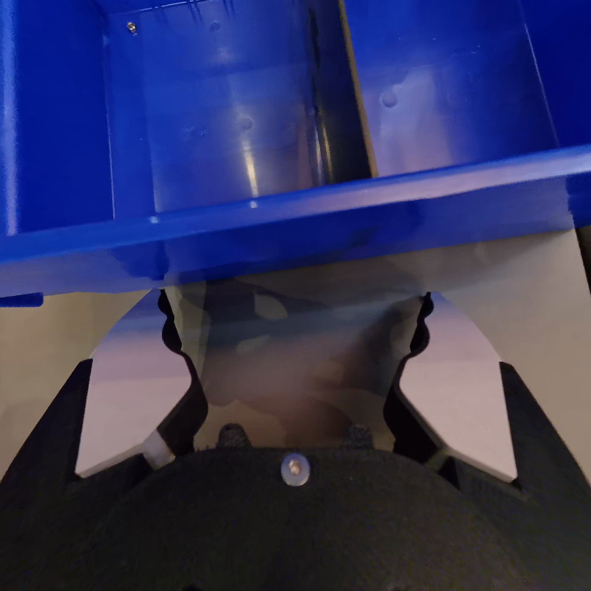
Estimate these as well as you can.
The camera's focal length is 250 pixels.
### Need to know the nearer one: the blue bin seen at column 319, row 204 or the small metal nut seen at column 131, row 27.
The blue bin.

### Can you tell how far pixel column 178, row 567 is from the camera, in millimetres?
39 mm.

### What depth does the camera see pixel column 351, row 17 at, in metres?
0.157 m.

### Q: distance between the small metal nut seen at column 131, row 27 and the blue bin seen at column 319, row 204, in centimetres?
22.7 cm.

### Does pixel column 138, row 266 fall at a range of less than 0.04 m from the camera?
Nope.

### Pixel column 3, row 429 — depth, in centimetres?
14.1 cm.

